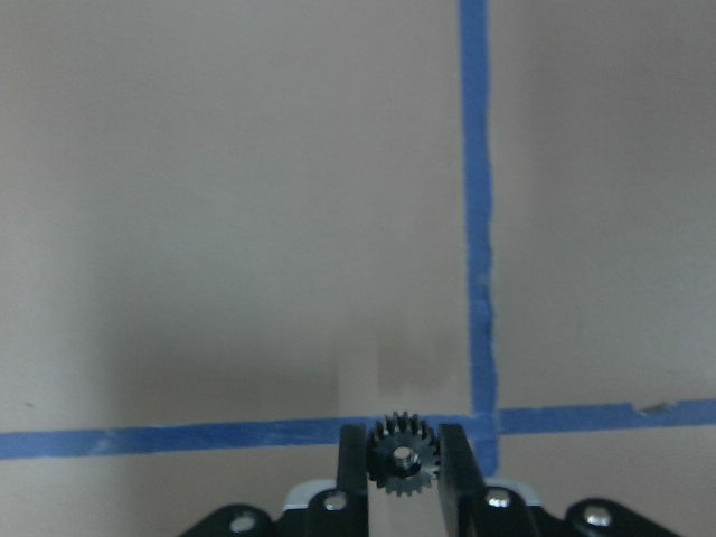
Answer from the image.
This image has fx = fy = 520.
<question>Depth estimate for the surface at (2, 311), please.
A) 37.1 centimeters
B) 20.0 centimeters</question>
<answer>B) 20.0 centimeters</answer>
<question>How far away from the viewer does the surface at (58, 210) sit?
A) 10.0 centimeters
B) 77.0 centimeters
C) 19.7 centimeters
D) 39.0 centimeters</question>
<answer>C) 19.7 centimeters</answer>
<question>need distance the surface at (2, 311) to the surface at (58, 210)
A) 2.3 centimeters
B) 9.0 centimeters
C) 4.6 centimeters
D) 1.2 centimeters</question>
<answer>C) 4.6 centimeters</answer>
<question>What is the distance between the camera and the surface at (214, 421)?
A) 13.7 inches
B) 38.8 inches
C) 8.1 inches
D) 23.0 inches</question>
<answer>C) 8.1 inches</answer>
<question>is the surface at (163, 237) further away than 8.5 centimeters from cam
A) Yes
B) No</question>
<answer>A) Yes</answer>
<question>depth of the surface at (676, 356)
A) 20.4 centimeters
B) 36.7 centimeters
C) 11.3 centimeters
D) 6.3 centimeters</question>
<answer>A) 20.4 centimeters</answer>
